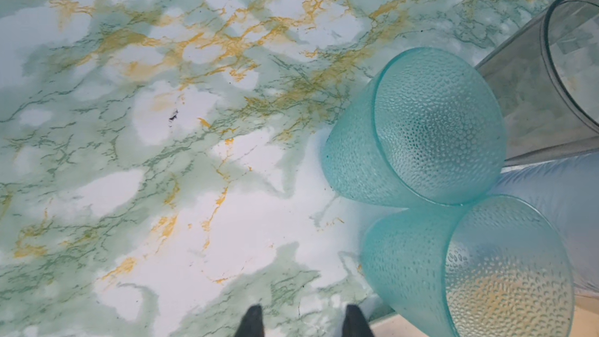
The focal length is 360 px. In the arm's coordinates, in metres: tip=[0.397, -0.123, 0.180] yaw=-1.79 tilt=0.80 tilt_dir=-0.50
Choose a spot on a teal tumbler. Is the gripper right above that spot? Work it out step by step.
Teal tumbler: pixel (416, 141)
Spot straight below the gripper: (229, 270)
Offset right in the image ~ 0.076 m
Offset up in the image ~ 0.062 m
Image right, in the arm's axes = (cos(yaw), sin(yaw)) = (cos(-1.79), sin(-1.79)) = (-0.217, -0.976)
Image up, in the arm's axes = (-sin(yaw), cos(yaw)) = (0.976, -0.217)
Move = offset right * image right + offset up * image up = 0.076 * (-0.217, -0.976) + 0.062 * (0.976, -0.217) = (0.044, -0.088) m
New position = tip + move = (0.397, -0.123) + (0.044, -0.088) = (0.441, -0.211) m
Length of the move = sqrt(0.044**2 + (-0.088)**2) = 0.098 m
Lined up (within 0.02 m)? 0.098 >= 0.02, so no
